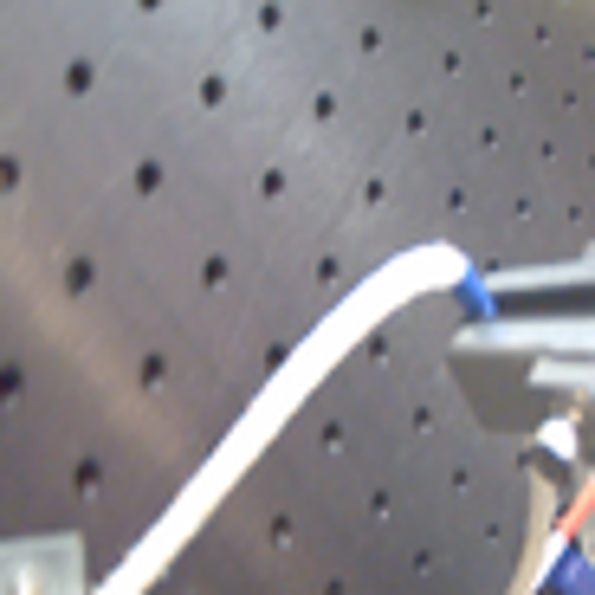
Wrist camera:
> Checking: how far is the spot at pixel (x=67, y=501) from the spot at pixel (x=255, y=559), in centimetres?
Approx. 5.2 cm
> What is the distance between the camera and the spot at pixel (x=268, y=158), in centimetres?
Approx. 17.7 cm
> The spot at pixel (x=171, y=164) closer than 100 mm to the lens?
No
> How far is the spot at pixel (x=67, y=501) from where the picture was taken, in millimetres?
Approx. 146 mm
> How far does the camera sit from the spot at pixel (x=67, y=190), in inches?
Approx. 5.8 in
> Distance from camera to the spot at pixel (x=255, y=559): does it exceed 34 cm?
No
